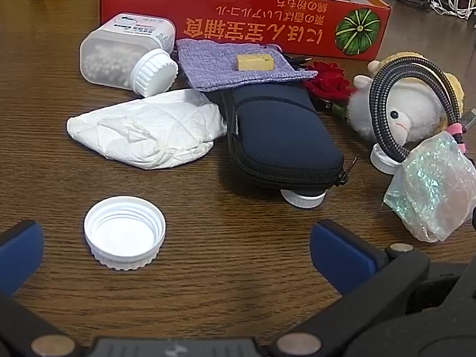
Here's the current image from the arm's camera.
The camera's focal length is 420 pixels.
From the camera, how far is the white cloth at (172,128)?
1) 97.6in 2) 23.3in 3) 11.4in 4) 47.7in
3) 11.4in
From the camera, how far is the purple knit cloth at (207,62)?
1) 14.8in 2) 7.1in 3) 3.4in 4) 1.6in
1) 14.8in
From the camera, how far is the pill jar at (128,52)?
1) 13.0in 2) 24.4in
1) 13.0in
